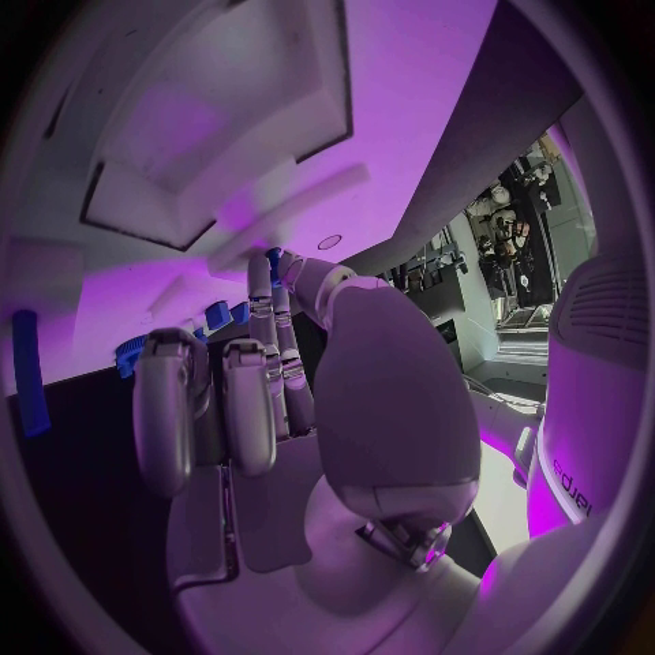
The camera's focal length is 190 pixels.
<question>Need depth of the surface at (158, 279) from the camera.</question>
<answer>8.7 cm</answer>
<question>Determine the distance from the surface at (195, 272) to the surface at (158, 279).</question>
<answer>2.6 cm</answer>
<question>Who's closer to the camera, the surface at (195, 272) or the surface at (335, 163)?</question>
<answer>the surface at (335, 163)</answer>
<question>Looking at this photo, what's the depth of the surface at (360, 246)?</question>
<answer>21.5 cm</answer>
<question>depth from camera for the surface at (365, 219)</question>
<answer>14.4 cm</answer>
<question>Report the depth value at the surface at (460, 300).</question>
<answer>122.8 cm</answer>
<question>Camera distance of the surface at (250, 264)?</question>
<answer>11.8 cm</answer>
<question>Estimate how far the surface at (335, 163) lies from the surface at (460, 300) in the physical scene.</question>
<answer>159.9 cm</answer>
